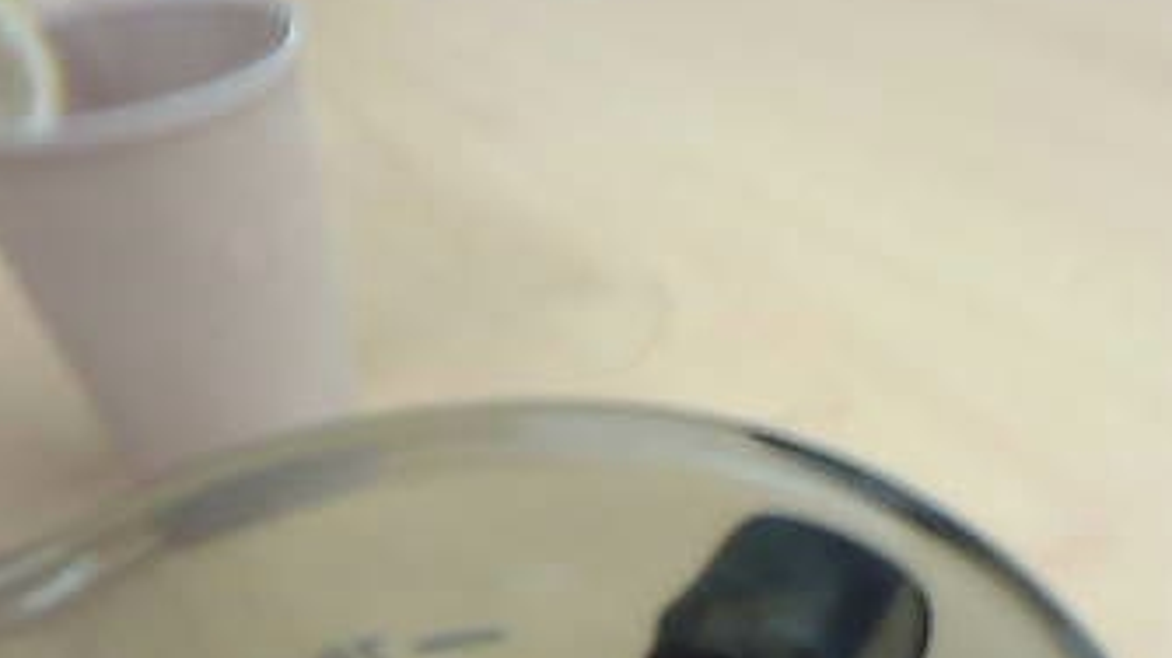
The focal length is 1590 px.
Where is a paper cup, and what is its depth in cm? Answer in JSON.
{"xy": [159, 215], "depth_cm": 30.3}
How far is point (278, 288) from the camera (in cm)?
33.8
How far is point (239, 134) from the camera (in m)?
0.310
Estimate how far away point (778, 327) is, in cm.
39.6
